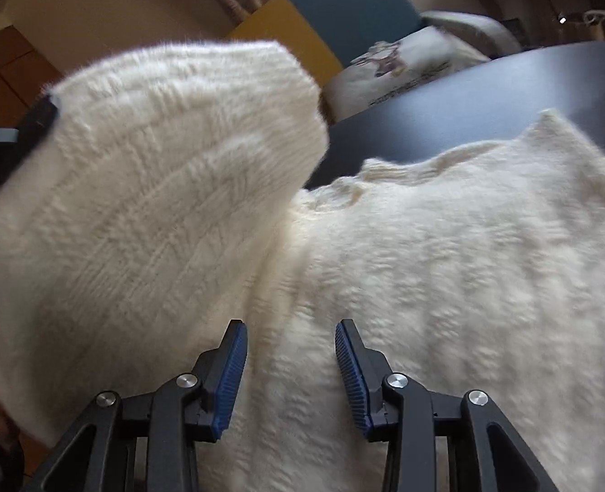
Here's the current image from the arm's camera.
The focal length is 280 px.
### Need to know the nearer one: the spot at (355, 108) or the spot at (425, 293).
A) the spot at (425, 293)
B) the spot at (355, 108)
A

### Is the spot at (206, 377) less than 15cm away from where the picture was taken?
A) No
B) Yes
B

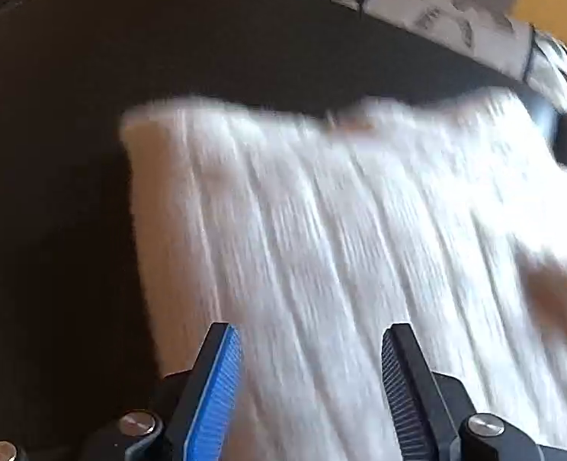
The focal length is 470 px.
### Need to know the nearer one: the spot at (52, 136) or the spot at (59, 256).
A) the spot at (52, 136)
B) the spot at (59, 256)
B

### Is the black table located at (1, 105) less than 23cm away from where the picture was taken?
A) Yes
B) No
B

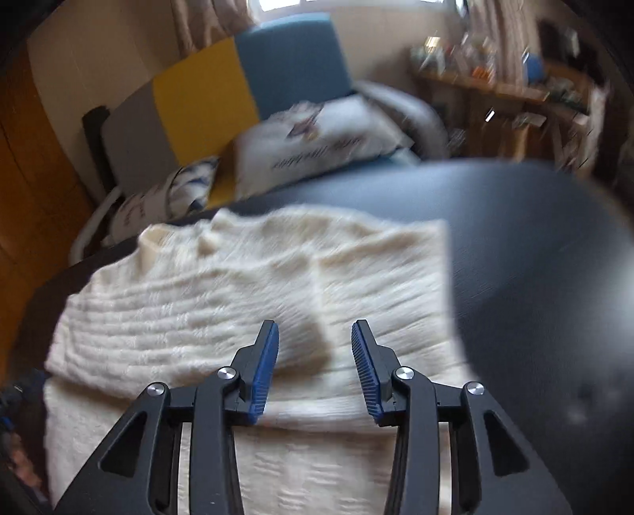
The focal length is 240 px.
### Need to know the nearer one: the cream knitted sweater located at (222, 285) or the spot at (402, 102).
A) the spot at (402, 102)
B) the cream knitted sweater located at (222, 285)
B

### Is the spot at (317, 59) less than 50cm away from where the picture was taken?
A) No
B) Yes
A

